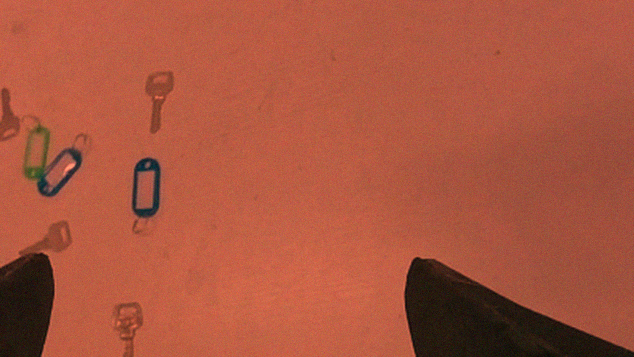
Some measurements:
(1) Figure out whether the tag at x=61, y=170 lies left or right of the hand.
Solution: left
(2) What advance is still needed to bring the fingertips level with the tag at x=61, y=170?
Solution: about 27 cm
